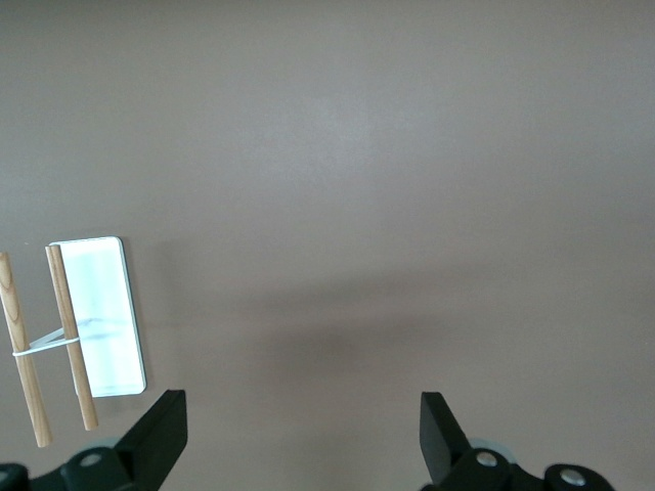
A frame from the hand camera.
Depth to the rack at pixel (71, 316), please. Measure in millimetres. Roughly is fine. I'd estimate 488 mm.
Tell me how far it is between the rack at pixel (71, 316) and pixel (112, 187). Measure in millimetres. Roughly is fine. Looks like 187 mm.
From this vantage point, how far off is pixel (532, 75), in millimetres? Roughly is fine. The camera is 522 mm from pixel (532, 75).
I need the depth offset of pixel (221, 211) relative to pixel (150, 464), please. Measure in millimetres. Roughly is fine. Depth difference is 440 mm.
Depth estimate for pixel (372, 137), please. Measure in millimetres. Roughly is fine. Around 540 mm.
How far off is pixel (112, 187) from whoever took this picture, in millimetres? Roughly is fine. It's about 561 mm away.
